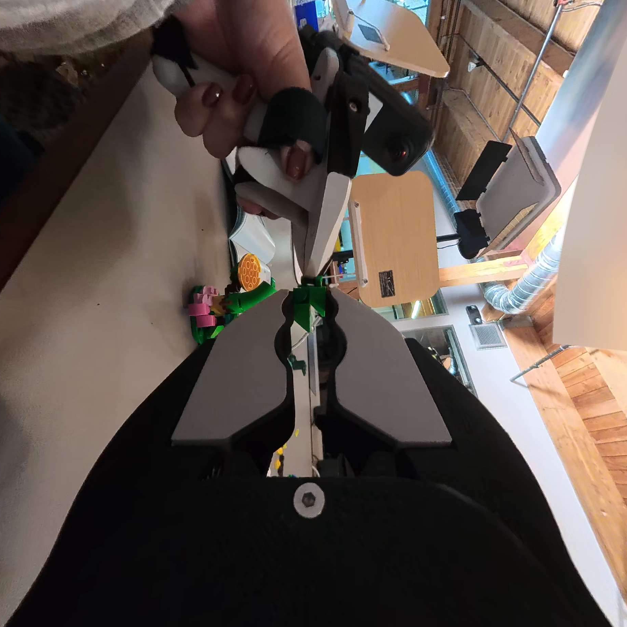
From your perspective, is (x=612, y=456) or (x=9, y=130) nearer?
(x=9, y=130)

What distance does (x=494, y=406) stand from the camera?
364.8cm

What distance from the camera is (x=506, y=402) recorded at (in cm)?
364.1

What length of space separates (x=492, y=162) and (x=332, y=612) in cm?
108.3

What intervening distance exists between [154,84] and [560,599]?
0.282 m

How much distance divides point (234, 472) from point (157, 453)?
0.019m

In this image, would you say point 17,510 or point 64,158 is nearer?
point 17,510

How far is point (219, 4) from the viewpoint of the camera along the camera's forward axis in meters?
0.132

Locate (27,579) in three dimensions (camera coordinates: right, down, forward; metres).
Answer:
(-0.089, 0.083, 0.086)

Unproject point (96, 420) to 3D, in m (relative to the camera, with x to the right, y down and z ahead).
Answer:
(-0.091, 0.044, 0.115)

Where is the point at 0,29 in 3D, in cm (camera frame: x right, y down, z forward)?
(-8.5, -7.7, 7.3)

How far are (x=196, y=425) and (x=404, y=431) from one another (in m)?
0.050

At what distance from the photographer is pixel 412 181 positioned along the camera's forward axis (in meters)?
0.711

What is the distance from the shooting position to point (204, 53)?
0.146m

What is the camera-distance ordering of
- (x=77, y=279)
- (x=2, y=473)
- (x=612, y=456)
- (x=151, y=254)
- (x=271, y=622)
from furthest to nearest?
(x=612, y=456) → (x=151, y=254) → (x=77, y=279) → (x=2, y=473) → (x=271, y=622)

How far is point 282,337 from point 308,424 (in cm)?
53.6

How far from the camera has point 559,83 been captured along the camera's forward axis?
267.6 centimetres

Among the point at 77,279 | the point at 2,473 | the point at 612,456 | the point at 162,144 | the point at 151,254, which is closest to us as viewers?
the point at 2,473

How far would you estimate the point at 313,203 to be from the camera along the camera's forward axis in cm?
14.9

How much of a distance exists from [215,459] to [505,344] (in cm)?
478.1

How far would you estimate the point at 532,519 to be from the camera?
5.1 cm

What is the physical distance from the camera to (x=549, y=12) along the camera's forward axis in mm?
2976

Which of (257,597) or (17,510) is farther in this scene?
(17,510)
